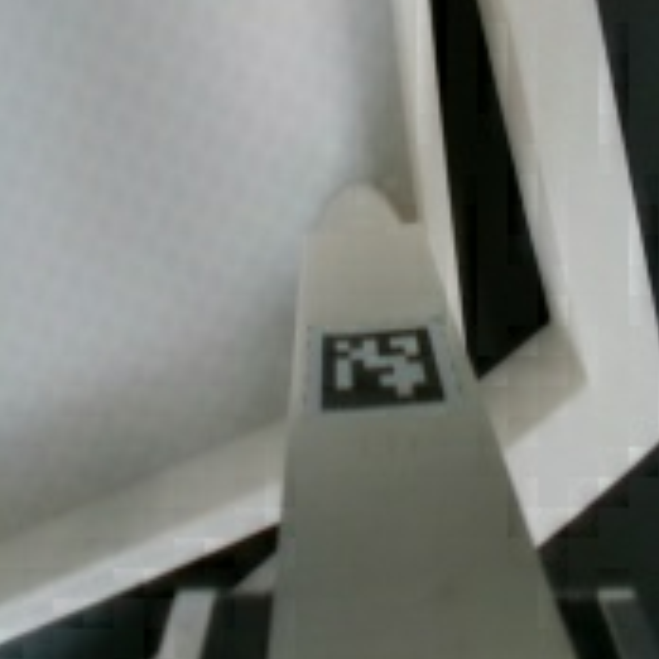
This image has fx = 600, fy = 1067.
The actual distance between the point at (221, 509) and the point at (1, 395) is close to 3 inches.
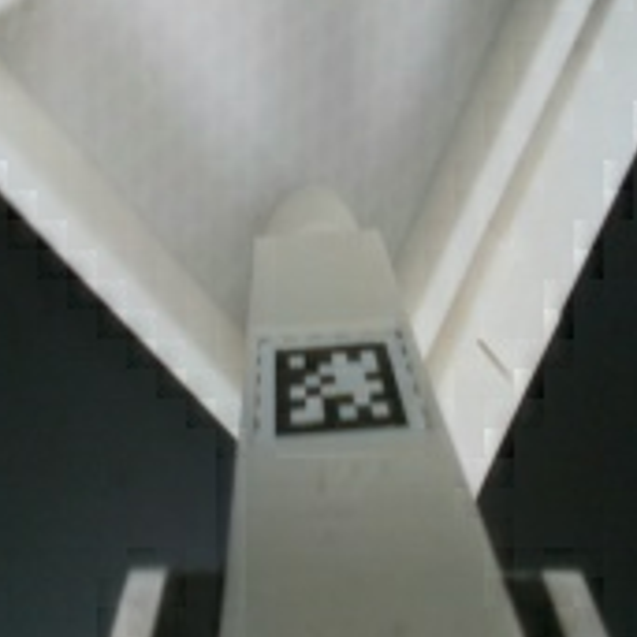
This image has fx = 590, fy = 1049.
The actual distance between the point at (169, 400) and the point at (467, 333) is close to 3 inches.
